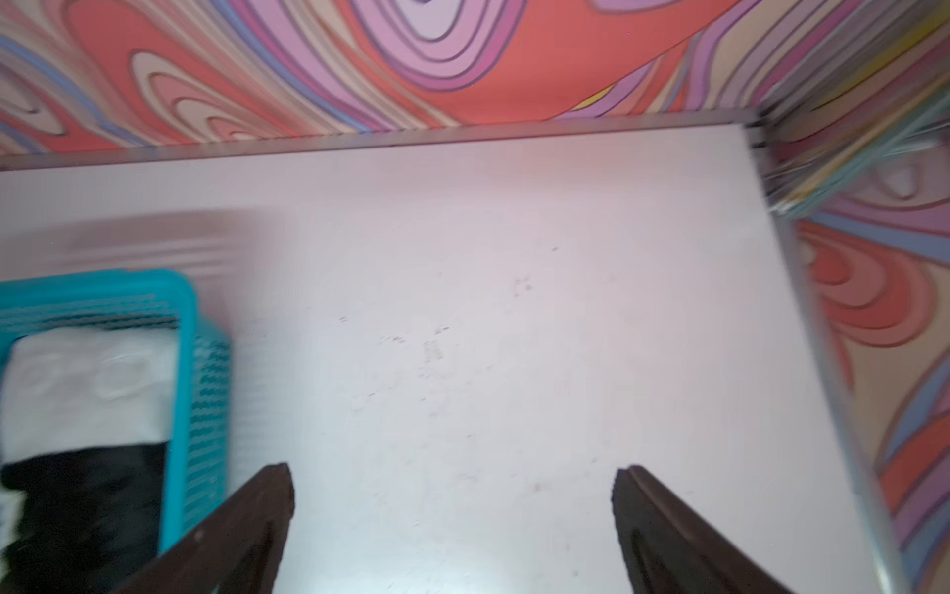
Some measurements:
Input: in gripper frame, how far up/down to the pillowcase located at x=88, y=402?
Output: Down: 4.0 in.
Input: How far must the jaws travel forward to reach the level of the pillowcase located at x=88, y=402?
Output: Around 5.5 in.
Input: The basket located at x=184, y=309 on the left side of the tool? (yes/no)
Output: Yes.
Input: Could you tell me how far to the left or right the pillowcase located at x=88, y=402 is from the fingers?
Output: Left: 12.0 in.
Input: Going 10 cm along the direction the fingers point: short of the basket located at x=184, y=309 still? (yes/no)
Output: Yes.
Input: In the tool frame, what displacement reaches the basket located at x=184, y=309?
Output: Left: 9.3 in, down: 1.8 in, forward: 7.1 in.
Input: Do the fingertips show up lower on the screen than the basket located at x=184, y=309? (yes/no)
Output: Yes.
